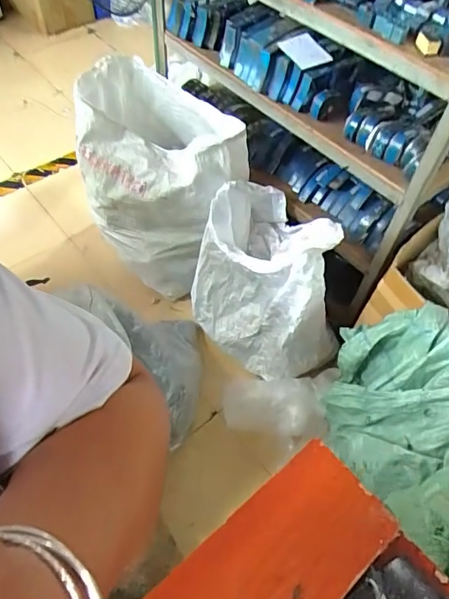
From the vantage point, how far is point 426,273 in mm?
1285

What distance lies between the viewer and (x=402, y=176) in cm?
116.0

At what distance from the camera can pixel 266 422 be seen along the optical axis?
1440mm

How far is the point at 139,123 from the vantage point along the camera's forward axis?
4.921ft

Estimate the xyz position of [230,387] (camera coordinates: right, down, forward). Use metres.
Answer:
(0.021, 0.291, 1.537)

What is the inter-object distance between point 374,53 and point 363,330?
0.648m

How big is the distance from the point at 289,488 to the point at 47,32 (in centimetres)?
250.9

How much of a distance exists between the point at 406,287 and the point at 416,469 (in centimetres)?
44.1

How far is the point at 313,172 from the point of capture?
58.67 inches

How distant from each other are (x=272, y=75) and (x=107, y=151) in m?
0.546

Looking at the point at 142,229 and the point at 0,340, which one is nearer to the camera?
the point at 0,340

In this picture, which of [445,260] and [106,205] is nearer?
[445,260]

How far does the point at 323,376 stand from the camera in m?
1.503

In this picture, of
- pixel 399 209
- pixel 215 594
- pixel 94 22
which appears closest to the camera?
pixel 215 594

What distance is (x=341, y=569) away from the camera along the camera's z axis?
0.412 m

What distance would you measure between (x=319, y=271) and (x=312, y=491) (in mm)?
804

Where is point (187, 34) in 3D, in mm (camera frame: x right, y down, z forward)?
(-110, -779, 1369)

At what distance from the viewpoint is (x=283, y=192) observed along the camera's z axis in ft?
4.807

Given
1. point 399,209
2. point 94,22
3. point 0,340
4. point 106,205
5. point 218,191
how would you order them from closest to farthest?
point 0,340, point 399,209, point 218,191, point 106,205, point 94,22

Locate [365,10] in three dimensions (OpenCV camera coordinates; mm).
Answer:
(310, -632, 1019)

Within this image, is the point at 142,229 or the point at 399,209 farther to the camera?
the point at 142,229

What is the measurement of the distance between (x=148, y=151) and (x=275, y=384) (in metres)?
0.822

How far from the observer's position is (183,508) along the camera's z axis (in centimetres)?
142.0
